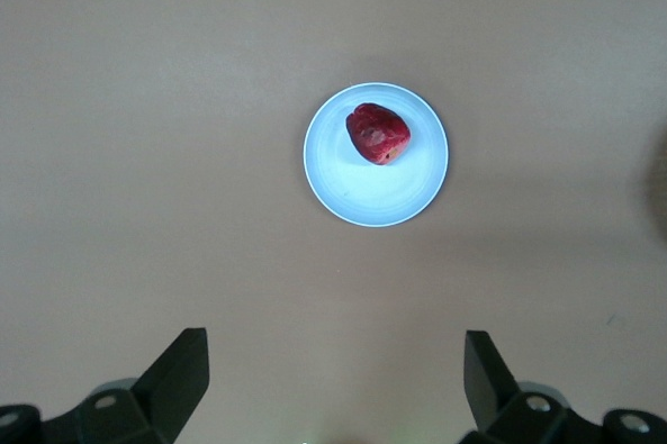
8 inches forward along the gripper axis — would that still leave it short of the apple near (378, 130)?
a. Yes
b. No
a
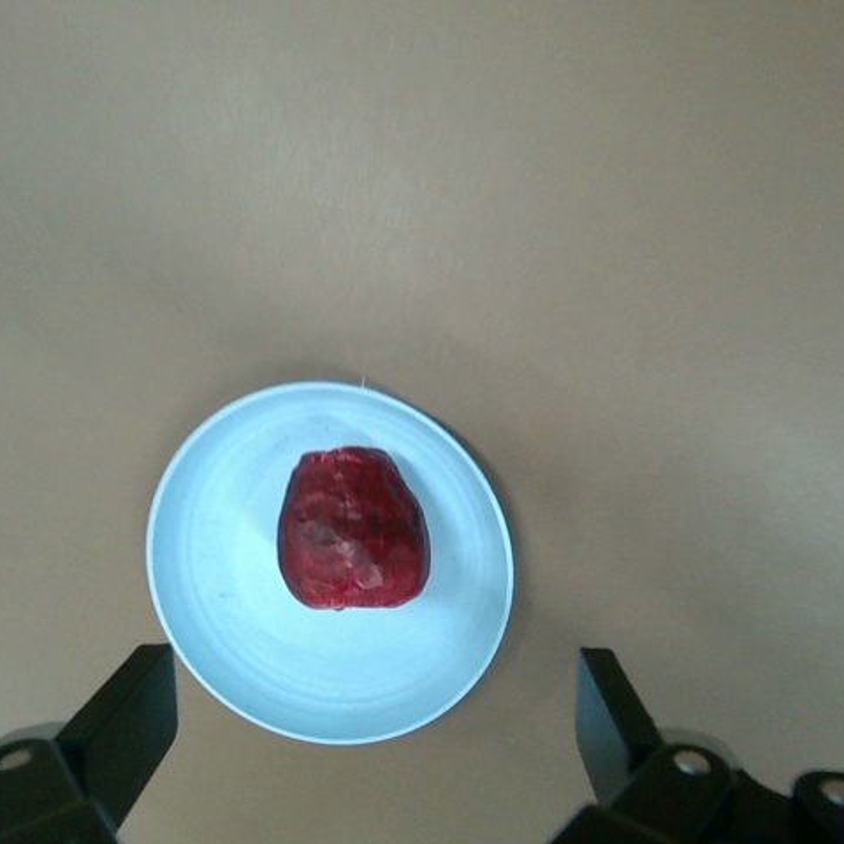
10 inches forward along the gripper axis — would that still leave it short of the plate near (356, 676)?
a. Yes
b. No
b
